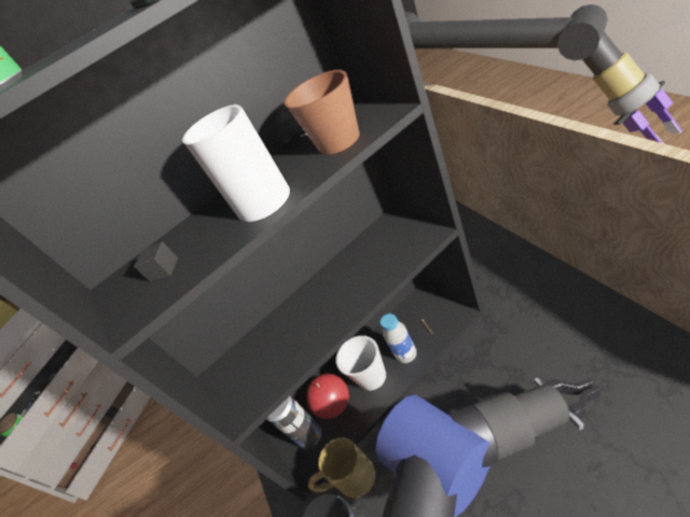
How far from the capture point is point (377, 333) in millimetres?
917

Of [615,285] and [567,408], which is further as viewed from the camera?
[615,285]

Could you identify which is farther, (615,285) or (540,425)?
(615,285)

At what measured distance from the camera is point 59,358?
6.589ft

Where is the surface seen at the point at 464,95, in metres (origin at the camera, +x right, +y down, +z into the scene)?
(0.241, -0.331, 0.847)

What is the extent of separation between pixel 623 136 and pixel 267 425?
79.4cm

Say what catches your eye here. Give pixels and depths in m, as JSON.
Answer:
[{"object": "cup", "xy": [361, 359], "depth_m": 0.853}, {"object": "mug", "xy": [341, 466], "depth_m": 0.752}, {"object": "block", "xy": [156, 262], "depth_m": 0.482}]

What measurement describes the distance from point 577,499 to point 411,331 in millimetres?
396

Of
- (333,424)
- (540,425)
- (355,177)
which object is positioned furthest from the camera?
(333,424)

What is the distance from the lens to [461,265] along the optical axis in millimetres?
779

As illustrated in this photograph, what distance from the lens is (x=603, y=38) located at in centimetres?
67.9

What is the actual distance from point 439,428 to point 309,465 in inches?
13.75

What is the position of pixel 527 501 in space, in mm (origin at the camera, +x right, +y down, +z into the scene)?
(269, 359, 617)

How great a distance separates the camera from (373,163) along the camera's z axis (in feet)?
2.468

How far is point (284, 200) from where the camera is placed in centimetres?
51.6

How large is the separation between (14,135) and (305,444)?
2.105 ft

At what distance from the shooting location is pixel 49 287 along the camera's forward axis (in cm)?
43.0

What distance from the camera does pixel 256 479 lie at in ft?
5.554
